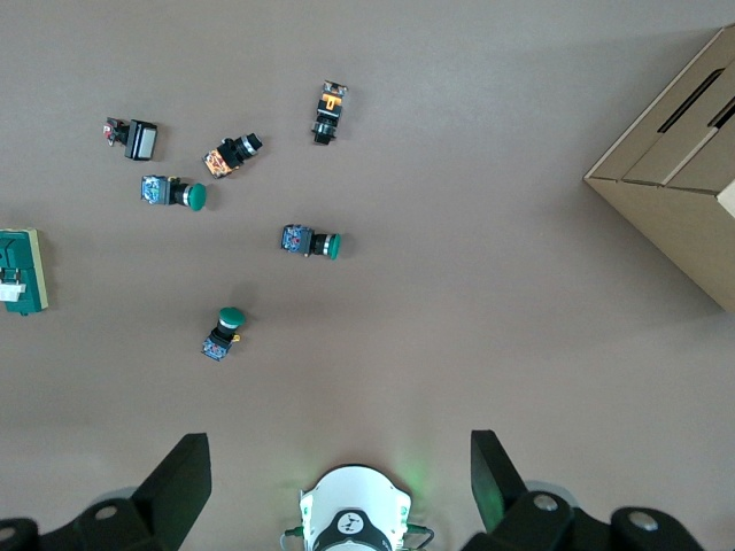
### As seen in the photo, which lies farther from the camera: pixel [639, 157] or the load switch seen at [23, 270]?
The load switch seen at [23, 270] is deeper.

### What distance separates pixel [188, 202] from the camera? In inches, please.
Roughly 23.6 in from the viewpoint.

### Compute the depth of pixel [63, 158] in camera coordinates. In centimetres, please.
Maybe 61.7 cm.

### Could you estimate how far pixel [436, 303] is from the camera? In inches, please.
The depth is 26.4 in.

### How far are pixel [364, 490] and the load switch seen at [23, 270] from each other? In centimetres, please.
They're about 60.8 cm apart.

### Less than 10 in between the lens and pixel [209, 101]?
no

